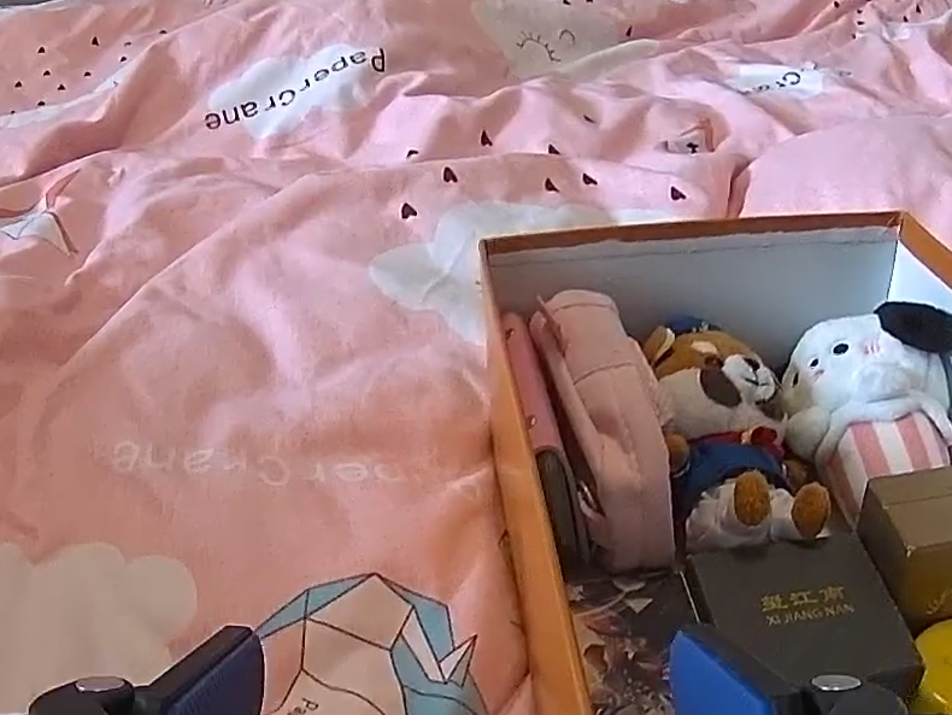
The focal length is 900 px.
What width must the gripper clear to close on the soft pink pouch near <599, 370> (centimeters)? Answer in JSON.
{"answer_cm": 3.4}
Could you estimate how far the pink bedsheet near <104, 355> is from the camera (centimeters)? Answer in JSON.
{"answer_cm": 45.3}
